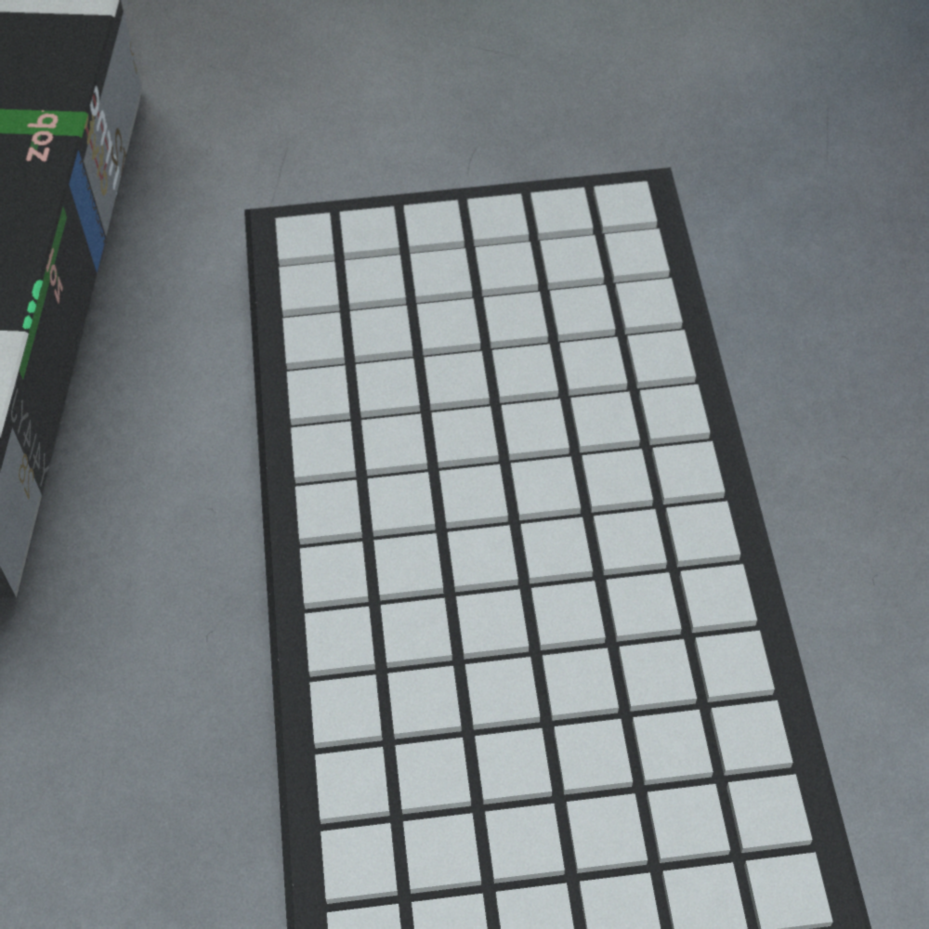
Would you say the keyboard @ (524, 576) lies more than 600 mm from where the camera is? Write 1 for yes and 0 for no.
0
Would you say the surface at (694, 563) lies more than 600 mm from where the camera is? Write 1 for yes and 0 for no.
0
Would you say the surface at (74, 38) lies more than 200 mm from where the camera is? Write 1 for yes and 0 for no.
1
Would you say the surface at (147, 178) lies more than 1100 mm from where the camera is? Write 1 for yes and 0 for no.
0
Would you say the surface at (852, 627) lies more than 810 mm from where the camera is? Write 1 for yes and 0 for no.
0
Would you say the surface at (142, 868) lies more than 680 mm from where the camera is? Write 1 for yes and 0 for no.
0
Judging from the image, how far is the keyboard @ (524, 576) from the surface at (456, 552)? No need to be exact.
about 18 mm
